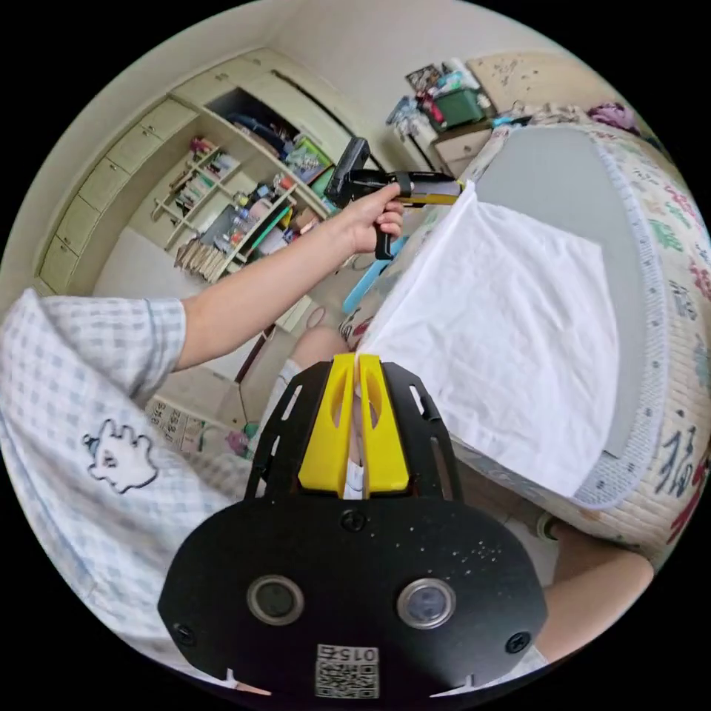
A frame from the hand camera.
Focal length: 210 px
In this image, the depth of point [272, 203] is roughly 1.87 meters.
Point [447, 533] sits 0.04 meters from the camera.
The direct distance between point [369, 305] and point [181, 290] works out to 2.86 meters.
The image puts point [405, 464] at a depth of 0.06 meters.
The camera sees point [181, 290] at a depth of 2.04 meters.
The z-distance from the camera to point [295, 223] is 2.12 meters.
Of point [242, 226] and point [369, 305], the lower depth value goes to point [369, 305].
